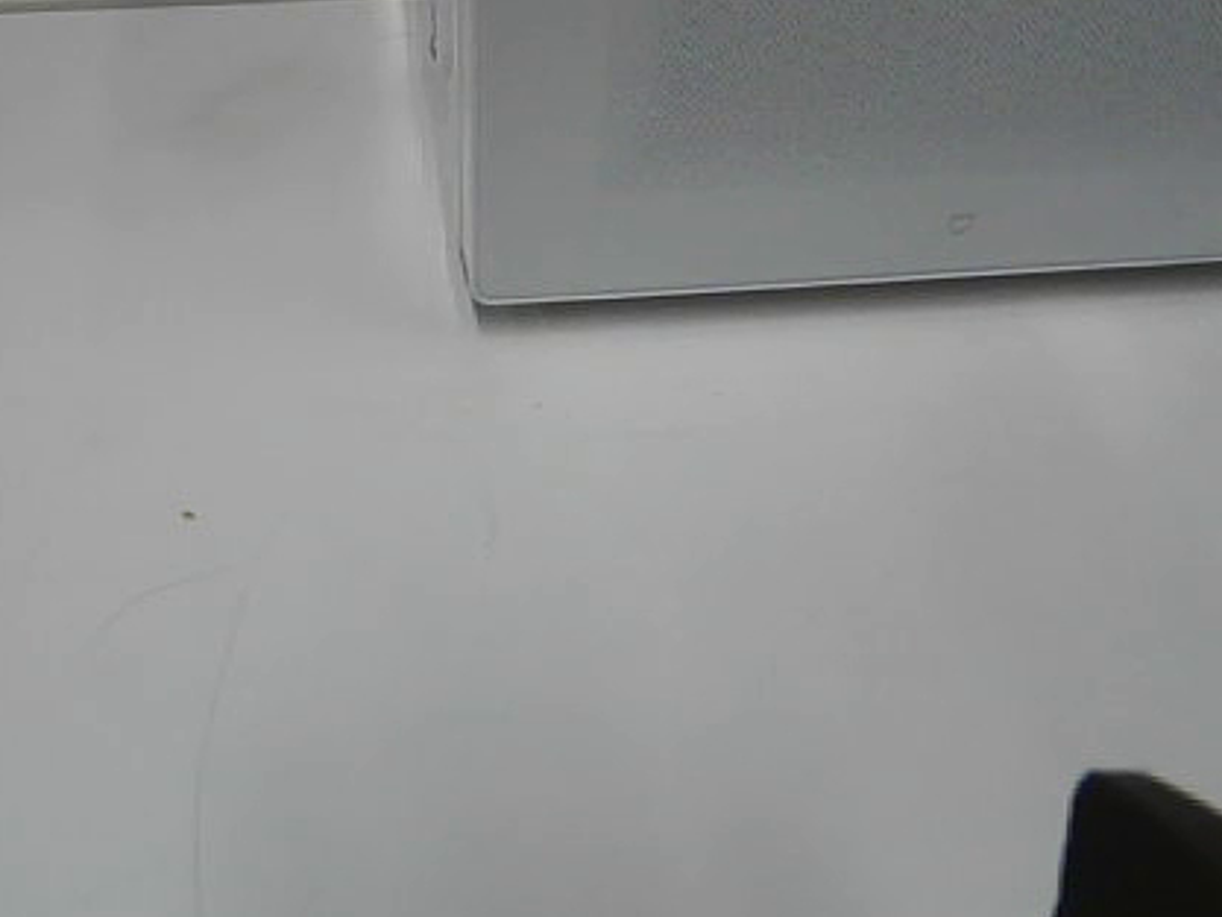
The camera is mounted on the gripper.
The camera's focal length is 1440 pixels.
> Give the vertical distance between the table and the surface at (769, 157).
Its height is 7.2 cm.
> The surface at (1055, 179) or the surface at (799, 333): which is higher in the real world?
It's the surface at (1055, 179).
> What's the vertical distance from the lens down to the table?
The camera is at 36.3 cm.
